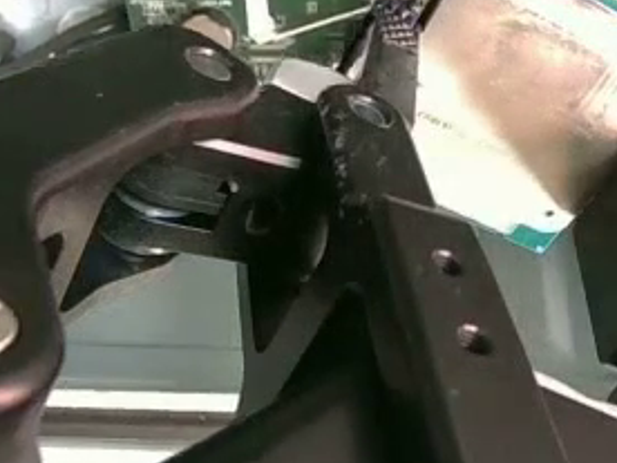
* **the surface at [450, 334] z distance from camera:** 7.7 centimeters
* **estimated depth of the surface at [566, 166]:** 14.8 centimeters
* **the surface at [504, 356]/the surface at [260, 155] closer to camera:** The surface at [504, 356]
